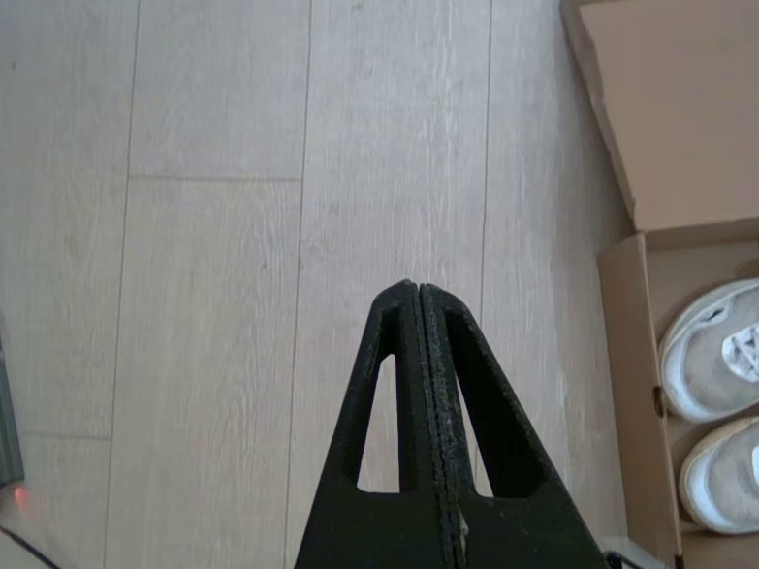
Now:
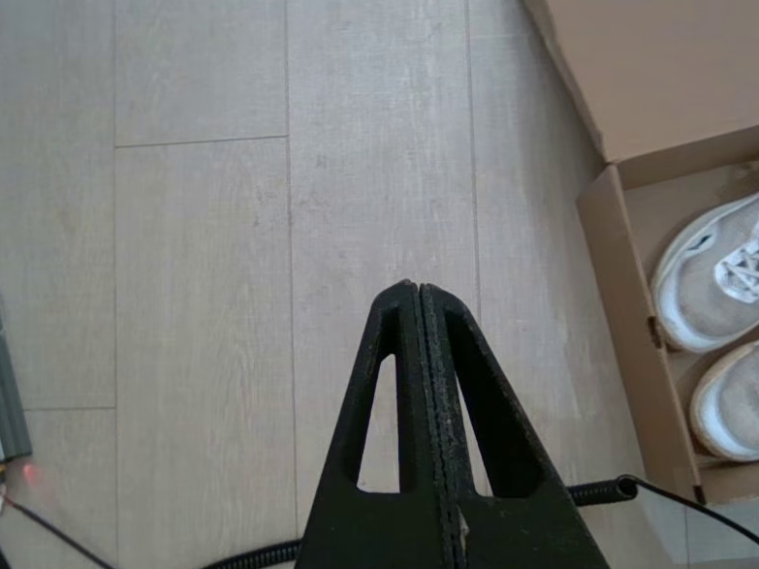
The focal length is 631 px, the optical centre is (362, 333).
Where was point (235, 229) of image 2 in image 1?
[243, 269]
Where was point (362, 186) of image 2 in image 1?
[372, 237]
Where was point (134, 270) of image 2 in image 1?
[139, 303]
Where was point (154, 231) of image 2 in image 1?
[162, 265]
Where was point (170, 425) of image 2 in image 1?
[164, 459]
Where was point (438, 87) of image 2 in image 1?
[455, 144]
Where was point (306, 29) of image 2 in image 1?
[328, 75]
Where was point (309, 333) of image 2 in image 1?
[310, 380]
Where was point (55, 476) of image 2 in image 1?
[46, 502]
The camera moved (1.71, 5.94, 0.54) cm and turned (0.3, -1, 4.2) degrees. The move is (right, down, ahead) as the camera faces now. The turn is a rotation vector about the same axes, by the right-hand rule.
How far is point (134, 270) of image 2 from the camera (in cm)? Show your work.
In image 1: (139, 303)
Lens distortion: small
Corrected for the turn = (139, 303) rotated by (-0.3, 1, -4.2) degrees = (150, 322)
Parallax in y = 322 - 270 = 52 px
Pixels from centre = 322 - 333 = -11 px
Depth = (focal length * move down - pixels from centre * move ahead) / parallax = (631 * 5.94 - (-11) * 0.54) / 52 = (3748.14 - (-5.94)) / 52 = 3754.08 / 52 = 72.2 cm
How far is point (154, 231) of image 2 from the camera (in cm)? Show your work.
In image 1: (162, 265)
Lens distortion: small
Corrected for the turn = (162, 265) rotated by (-0.3, 1, -4.2) degrees = (170, 283)
Parallax in y = 283 - 231 = 52 px
Pixels from centre = 283 - 333 = -50 px
Depth = (focal length * move down - pixels from centre * move ahead) / parallax = (631 * 5.94 - (-50) * 0.54) / 52 = (3748.14 - (-27)) / 52 = 3775.14 / 52 = 72.6 cm
